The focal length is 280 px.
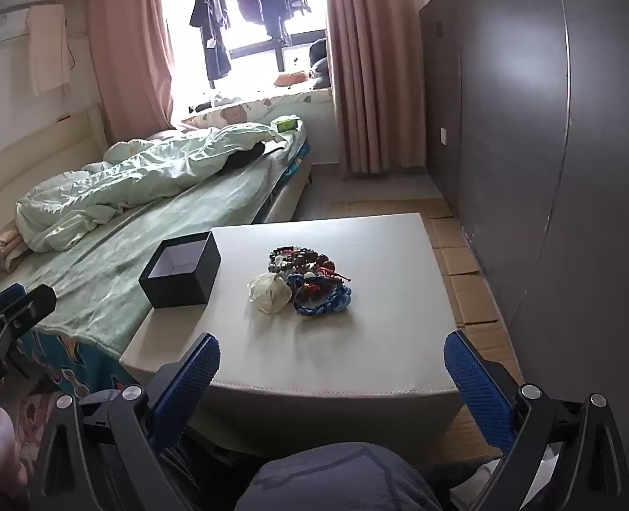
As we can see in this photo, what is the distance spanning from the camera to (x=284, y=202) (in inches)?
47.00

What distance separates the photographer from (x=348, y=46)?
1335 mm

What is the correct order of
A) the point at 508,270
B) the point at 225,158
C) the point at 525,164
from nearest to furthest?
the point at 525,164
the point at 508,270
the point at 225,158

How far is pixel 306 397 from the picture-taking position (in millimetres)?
247

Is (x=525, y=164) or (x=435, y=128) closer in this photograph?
(x=525, y=164)

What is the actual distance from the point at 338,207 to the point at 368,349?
1337 mm

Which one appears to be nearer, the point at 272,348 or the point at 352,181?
the point at 272,348

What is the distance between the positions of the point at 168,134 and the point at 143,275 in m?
1.729

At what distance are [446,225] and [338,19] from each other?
4.510ft

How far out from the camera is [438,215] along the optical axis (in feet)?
4.390

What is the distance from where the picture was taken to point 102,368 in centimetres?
35.3

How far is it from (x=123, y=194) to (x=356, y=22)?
5.061 ft

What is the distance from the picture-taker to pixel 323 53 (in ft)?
5.504

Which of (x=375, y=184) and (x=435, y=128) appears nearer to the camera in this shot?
(x=435, y=128)

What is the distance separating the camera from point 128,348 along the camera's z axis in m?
0.326

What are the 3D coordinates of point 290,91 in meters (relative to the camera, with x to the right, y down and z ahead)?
(-0.197, -1.249, 1.867)

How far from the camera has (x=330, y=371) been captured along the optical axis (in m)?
0.269

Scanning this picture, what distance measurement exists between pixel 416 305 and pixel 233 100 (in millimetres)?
2308

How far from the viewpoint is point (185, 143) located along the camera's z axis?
1.303 m

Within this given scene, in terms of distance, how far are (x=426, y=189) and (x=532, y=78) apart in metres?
1.191

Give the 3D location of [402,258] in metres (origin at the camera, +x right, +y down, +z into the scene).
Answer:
(0.132, 0.004, 0.404)

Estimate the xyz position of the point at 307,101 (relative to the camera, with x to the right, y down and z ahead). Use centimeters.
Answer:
(-6.3, -105.4, 171.1)

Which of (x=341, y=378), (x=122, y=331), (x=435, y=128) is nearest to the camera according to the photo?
(x=341, y=378)
